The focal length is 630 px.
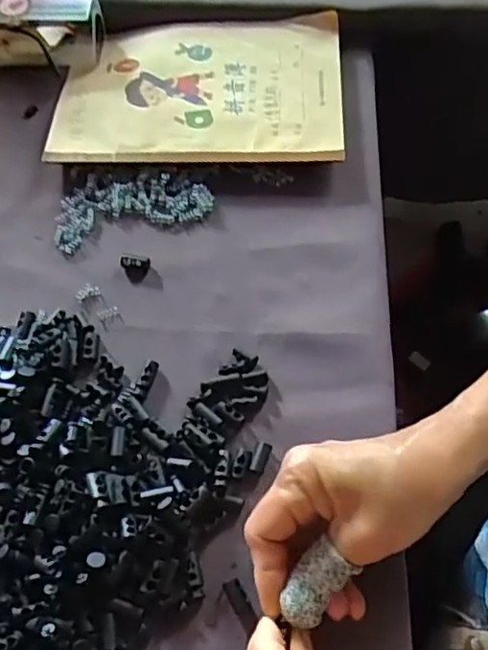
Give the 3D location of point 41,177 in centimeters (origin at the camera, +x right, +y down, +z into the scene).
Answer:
(-13.9, -9.9, 46.6)

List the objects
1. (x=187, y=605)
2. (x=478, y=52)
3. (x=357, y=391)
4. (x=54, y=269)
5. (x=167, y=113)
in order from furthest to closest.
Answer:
(x=478, y=52) > (x=167, y=113) > (x=54, y=269) > (x=357, y=391) > (x=187, y=605)

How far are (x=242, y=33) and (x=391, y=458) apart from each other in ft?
1.255

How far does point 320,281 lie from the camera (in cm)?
42.2

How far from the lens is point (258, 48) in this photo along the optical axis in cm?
51.2

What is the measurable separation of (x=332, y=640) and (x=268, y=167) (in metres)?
0.314

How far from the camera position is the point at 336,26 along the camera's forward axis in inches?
20.30

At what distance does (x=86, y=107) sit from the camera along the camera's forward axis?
490 mm

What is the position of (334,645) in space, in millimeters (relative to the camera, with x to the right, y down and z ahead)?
(49, 174, 321)

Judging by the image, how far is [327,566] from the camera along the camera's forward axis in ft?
0.908

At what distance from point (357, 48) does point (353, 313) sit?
0.814 feet

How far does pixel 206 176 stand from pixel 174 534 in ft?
0.834

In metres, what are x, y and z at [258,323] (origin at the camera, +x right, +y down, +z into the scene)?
(0.010, 0.001, 0.405)

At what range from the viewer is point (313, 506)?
0.281 meters

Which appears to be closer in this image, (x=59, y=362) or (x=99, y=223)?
(x=59, y=362)

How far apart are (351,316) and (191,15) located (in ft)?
0.950

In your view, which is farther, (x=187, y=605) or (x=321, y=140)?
(x=321, y=140)

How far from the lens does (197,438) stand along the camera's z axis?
1.158 feet

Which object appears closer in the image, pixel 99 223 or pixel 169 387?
pixel 169 387

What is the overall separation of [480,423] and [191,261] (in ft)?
0.741

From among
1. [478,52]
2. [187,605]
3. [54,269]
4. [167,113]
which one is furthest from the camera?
[478,52]

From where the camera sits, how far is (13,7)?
51.3 centimetres

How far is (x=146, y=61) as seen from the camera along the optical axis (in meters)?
0.513
